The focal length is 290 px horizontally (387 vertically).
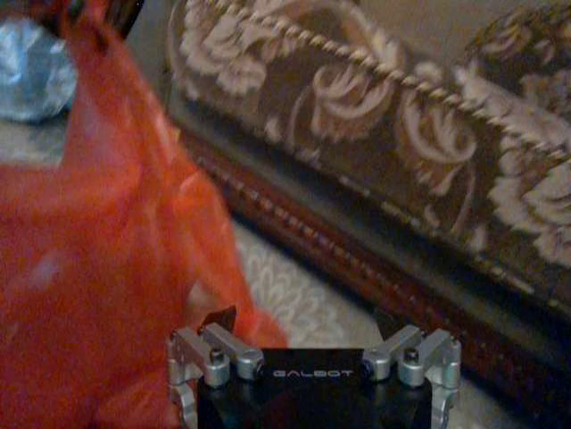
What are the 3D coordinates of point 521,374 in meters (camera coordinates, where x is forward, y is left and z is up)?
(0.618, -0.499, -0.249)

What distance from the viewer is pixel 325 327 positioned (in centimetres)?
67.3

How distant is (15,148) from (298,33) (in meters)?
0.724

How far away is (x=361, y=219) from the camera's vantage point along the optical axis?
2.124ft

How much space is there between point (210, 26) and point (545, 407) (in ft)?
2.996

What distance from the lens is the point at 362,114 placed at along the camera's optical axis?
1.678 ft

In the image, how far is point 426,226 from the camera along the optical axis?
51.2 cm

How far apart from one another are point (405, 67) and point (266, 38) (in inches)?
9.88

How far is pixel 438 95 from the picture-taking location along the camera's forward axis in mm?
480

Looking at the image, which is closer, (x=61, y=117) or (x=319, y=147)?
(x=319, y=147)

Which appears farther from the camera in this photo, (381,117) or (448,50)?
(448,50)

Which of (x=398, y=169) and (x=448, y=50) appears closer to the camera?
(x=398, y=169)

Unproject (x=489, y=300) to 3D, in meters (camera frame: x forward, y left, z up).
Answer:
(0.606, -0.422, -0.127)

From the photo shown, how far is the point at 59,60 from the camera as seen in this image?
2.569ft

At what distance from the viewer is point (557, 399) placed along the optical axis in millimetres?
608

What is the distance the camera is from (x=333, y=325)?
0.684 m

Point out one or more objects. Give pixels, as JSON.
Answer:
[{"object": "garbage bag", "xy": [99, 268]}]

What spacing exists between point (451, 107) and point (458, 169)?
77 mm
